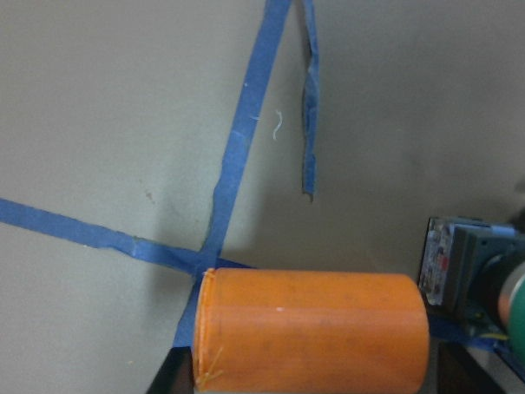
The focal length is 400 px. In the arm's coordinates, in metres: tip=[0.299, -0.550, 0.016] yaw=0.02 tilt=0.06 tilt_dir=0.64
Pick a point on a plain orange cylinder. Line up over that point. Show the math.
Plain orange cylinder: at (313, 332)
Going straight down, the gripper lands at: (311, 354)
Gap right in the picture ≈ -0.002 m
Gap up in the picture ≈ 0.017 m
Picture right, in the arm's axes = (cos(yaw), sin(yaw)) = (cos(0.02), sin(0.02)) = (1.000, 0.020)
Picture up, in the arm's axes = (-sin(yaw), cos(yaw)) = (-0.020, 1.000)
Move = gap right * picture right + gap up * picture up = -0.002 * (1.000, 0.020) + 0.017 * (-0.020, 1.000) = (-0.002, 0.017) m
Goal = tip + move = (0.299, -0.550) + (-0.002, 0.017) = (0.297, -0.533) m
Length of the move = sqrt((-0.002)^2 + 0.017^2) = 0.017 m
Already lined up (within 0.02 m)? 0.017 < 0.02, so yes
